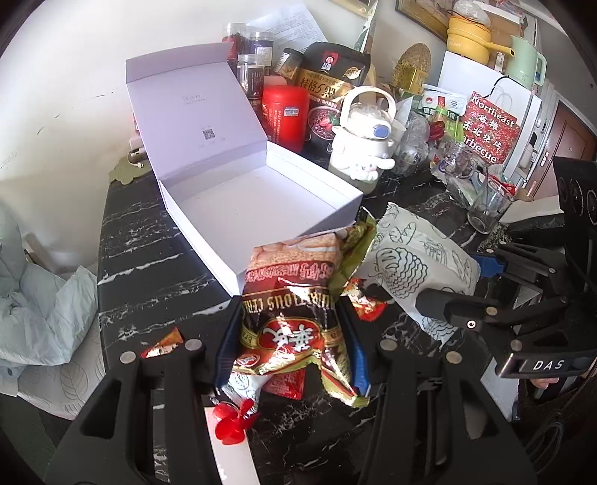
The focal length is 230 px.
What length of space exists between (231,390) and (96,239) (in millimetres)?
722

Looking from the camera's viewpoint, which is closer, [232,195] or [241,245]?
[241,245]

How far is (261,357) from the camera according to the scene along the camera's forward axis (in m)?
0.09

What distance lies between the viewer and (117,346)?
18.6cm

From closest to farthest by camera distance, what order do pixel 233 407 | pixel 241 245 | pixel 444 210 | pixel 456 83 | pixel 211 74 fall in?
pixel 233 407 → pixel 241 245 → pixel 211 74 → pixel 444 210 → pixel 456 83

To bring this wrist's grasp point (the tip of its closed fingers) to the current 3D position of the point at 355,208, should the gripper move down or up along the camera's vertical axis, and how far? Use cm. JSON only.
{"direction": "up", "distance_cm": 8.1}

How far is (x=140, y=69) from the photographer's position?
0.851 ft

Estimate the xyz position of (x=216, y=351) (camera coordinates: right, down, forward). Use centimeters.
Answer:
(-2.7, 4.1, 7.4)

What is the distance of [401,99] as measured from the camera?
59.0 centimetres

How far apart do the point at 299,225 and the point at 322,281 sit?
0.846 ft

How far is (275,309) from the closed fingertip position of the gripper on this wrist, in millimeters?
44

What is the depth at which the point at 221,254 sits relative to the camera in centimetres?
29.1

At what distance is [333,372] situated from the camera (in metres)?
0.08

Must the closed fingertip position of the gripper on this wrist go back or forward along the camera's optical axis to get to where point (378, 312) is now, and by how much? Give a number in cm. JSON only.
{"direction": "forward", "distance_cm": 10.1}

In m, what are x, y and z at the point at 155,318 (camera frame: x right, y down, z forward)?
(-0.158, 0.092, 0.221)

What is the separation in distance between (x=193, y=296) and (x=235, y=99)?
1.207 feet

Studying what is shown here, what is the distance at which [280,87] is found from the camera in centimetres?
40.6

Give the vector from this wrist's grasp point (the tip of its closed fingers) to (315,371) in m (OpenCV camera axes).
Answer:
(0.025, 0.100, 0.073)

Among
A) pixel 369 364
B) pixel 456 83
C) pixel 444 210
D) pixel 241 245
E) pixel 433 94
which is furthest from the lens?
pixel 456 83

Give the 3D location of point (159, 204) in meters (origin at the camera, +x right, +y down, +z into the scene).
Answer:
(-0.231, -0.061, 0.353)

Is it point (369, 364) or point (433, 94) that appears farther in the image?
point (433, 94)

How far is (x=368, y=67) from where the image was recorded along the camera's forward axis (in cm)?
33.8

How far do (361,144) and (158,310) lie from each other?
36.9cm

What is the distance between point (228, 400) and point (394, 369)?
18.2 centimetres

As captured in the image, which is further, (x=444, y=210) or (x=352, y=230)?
(x=444, y=210)

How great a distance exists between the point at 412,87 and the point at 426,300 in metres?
0.79

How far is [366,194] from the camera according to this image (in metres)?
0.41
